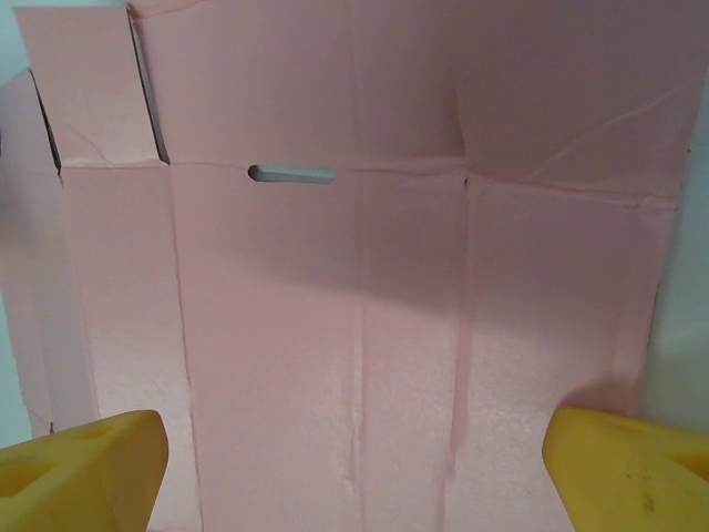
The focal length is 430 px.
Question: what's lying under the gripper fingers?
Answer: a flattened pink cardboard box

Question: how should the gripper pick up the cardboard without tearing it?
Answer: gently, by an outer edge

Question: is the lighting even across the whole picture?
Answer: no, there's a soft shadow

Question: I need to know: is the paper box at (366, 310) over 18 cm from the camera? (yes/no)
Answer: No

